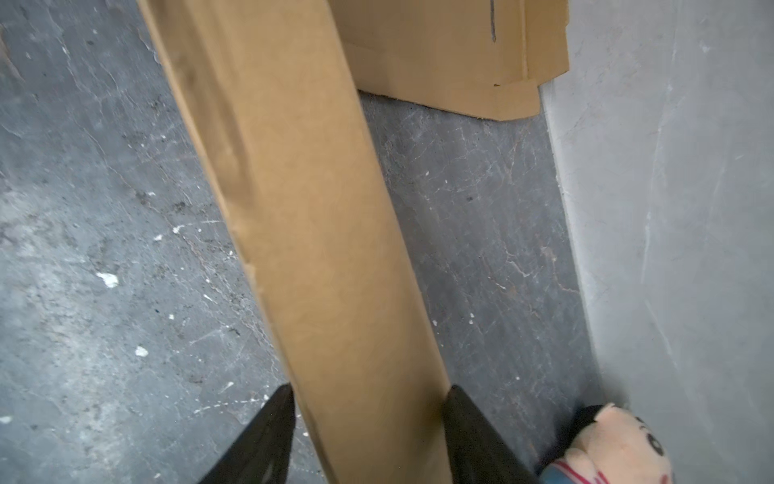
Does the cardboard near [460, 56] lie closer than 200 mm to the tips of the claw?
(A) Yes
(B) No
B
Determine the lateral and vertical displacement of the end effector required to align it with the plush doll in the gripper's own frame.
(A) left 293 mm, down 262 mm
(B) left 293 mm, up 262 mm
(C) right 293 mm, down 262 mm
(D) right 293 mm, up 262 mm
C
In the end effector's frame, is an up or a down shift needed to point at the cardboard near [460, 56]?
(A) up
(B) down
A
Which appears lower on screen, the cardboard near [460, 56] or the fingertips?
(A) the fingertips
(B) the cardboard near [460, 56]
A
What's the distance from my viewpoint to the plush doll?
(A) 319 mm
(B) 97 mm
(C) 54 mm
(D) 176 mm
A
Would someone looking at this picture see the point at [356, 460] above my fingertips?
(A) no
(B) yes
A
